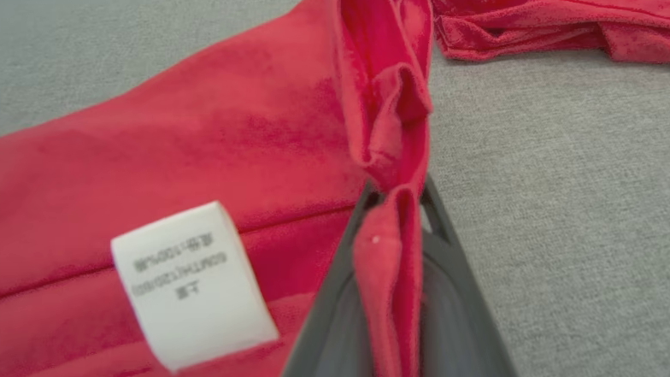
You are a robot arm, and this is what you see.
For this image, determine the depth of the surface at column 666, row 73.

19.2 centimetres

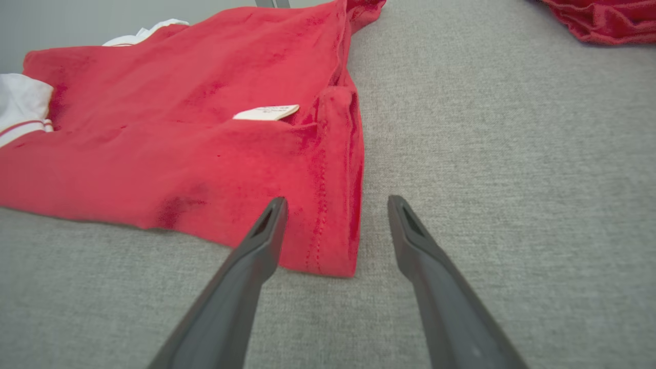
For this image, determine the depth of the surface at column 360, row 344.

9.3 centimetres

